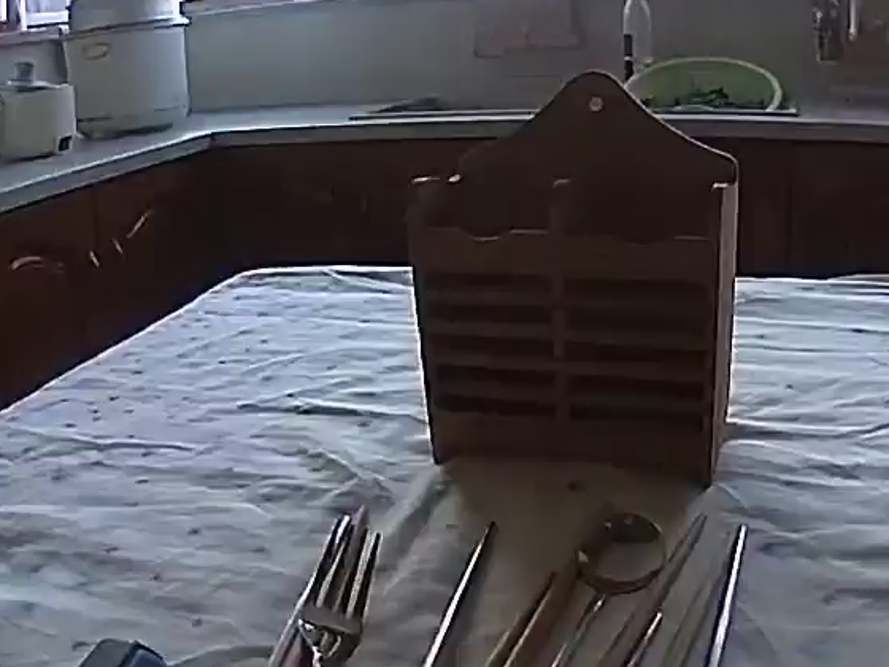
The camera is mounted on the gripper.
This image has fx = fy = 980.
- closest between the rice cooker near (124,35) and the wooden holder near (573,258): wooden holder
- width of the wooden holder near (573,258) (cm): 15.1
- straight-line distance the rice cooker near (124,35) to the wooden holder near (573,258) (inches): 67.6
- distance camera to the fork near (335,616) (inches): 13.8
